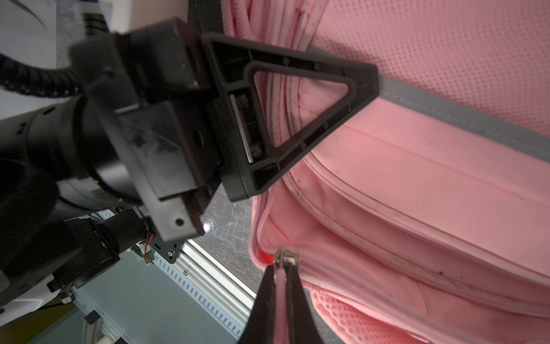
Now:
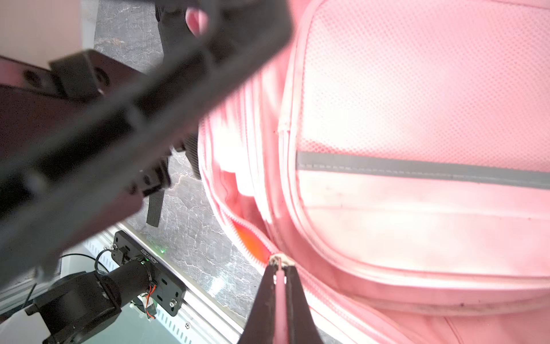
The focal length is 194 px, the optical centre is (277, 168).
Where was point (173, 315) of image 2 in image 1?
[171, 262]
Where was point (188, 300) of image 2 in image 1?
[186, 251]
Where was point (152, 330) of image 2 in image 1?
[151, 274]
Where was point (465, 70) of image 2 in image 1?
out of view
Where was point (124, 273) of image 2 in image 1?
[120, 222]
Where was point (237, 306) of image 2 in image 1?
[235, 261]
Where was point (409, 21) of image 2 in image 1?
out of view
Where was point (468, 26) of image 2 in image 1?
out of view
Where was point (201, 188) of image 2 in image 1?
hidden
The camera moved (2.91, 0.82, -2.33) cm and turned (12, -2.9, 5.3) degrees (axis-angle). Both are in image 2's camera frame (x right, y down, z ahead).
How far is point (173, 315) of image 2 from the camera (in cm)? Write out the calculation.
Match in image 1: (171, 262)
Lens distortion: small, but non-square pixels can throw off triangulation
Depth by eye ≈ 37.4 cm
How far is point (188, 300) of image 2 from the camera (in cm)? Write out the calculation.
Match in image 1: (186, 251)
Lens distortion: small, but non-square pixels can throw off triangulation
Depth by eye ≈ 36.7 cm
